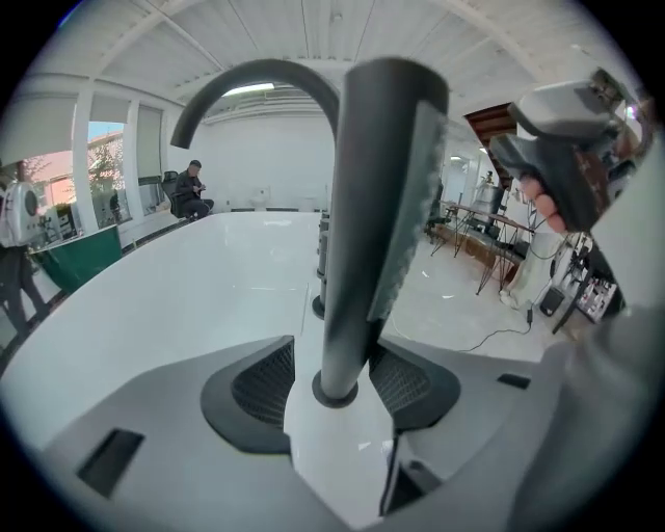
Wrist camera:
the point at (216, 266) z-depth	0.8 m
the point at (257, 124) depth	2.9 m
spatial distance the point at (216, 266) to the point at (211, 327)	0.3 m
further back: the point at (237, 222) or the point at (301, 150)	the point at (301, 150)
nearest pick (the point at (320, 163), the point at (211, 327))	the point at (211, 327)
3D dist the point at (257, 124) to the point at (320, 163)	1.9 m
